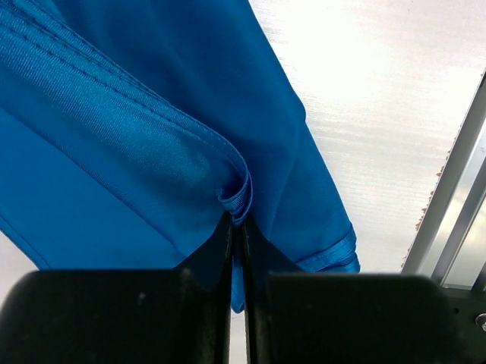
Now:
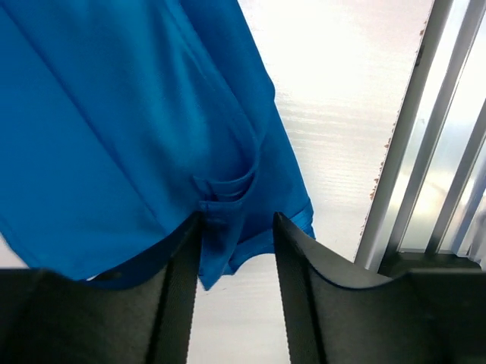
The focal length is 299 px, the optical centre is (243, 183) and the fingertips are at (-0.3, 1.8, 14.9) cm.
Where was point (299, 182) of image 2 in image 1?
[339, 209]
